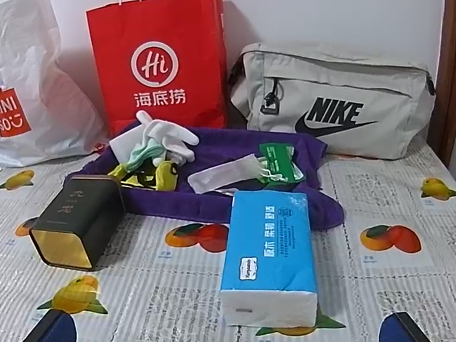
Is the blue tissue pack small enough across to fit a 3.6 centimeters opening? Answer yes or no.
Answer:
No.
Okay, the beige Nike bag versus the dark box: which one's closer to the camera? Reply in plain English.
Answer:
I'd say the dark box.
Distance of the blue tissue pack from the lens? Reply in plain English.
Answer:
31.3 centimeters, roughly.
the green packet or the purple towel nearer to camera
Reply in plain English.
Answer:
That would be the green packet.
